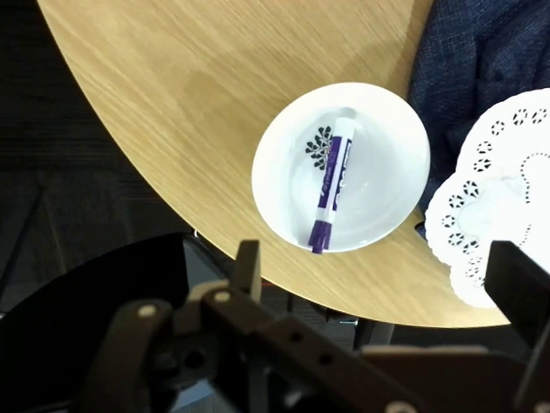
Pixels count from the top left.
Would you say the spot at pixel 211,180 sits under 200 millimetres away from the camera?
No
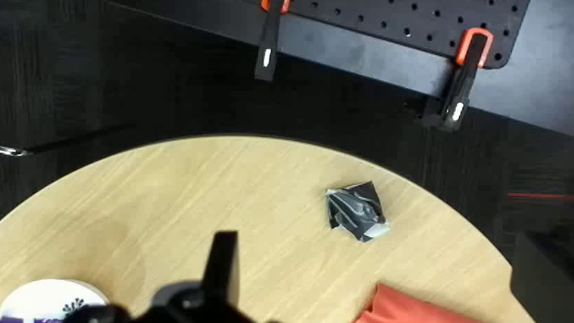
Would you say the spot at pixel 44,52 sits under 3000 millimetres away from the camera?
Yes
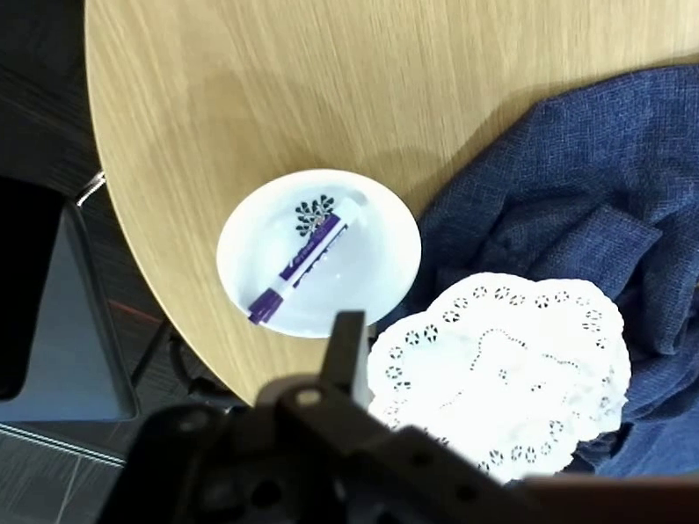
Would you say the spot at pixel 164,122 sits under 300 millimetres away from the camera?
No
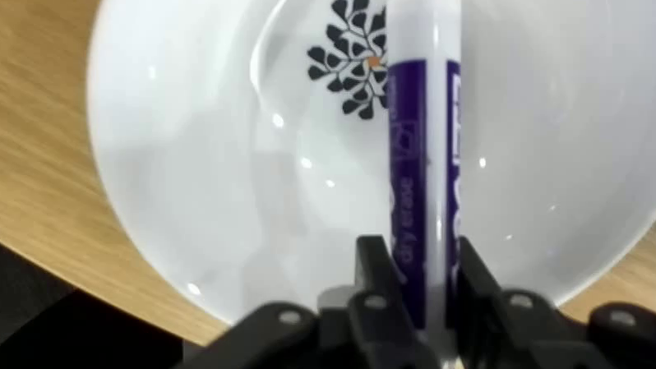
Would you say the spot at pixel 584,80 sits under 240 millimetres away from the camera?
Yes
